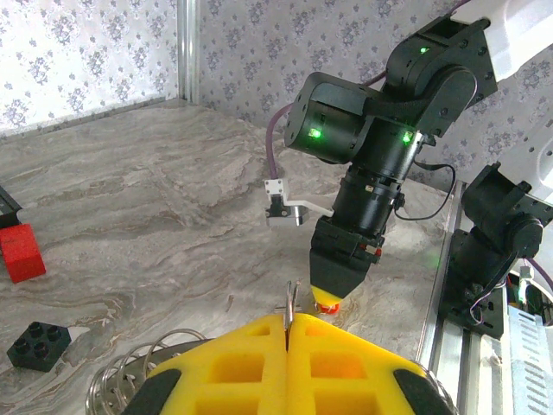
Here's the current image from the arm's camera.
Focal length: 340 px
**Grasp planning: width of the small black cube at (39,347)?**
0.037 metres.

